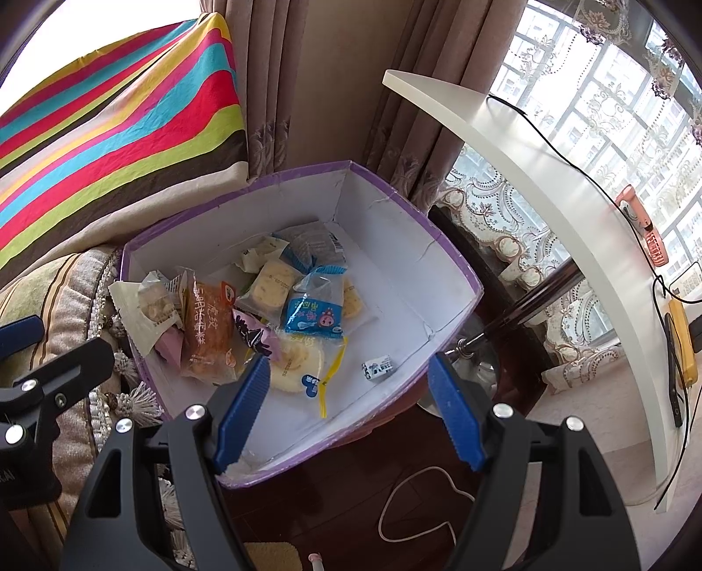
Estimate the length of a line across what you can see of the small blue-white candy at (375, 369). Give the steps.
Real size ~ 3.5 cm
Edges: (364, 374), (391, 363)
Size in the image = sqrt((391 - 364)**2 + (374 - 363)**2) = 29 px
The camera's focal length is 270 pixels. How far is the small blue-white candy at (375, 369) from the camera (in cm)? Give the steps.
Depth = focal length * real size / size in the image = 270 * 3.5 / 29 = 32.6 cm
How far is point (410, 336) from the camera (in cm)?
34.9
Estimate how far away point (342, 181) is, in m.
0.358
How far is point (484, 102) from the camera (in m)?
0.310
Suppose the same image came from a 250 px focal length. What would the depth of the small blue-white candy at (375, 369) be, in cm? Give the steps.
Depth = focal length * real size / size in the image = 250 * 3.5 / 29 = 30.2 cm
